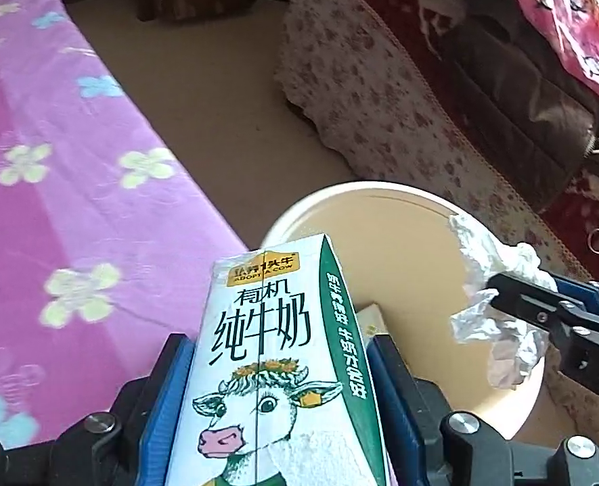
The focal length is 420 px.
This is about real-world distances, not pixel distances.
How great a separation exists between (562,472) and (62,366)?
18.4 centimetres

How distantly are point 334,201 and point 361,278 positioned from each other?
14.5cm

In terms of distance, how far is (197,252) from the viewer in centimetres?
20.8

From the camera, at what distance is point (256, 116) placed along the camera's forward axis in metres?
0.98

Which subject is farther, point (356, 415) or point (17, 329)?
point (17, 329)

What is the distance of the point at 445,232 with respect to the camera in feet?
1.33

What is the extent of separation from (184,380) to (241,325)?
2.2cm

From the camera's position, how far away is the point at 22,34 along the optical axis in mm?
307

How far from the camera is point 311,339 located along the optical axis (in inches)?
4.08

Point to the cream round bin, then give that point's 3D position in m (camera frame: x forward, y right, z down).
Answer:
(419,206), at (0.401, 0.120, -0.036)

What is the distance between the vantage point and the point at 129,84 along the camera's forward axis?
38.70 inches

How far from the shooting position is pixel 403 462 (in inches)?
3.00

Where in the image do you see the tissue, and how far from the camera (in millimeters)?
[476, 324], 200 millimeters

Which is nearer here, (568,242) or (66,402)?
(66,402)

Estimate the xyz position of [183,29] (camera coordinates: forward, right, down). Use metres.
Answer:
(1.206, -0.375, -0.708)

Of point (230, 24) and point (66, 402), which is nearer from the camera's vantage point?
point (66, 402)

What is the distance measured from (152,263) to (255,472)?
0.480 feet

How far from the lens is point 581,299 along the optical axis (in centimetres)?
17.7

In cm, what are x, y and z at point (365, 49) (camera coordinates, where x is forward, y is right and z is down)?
(69.9, 12.4, -35.4)
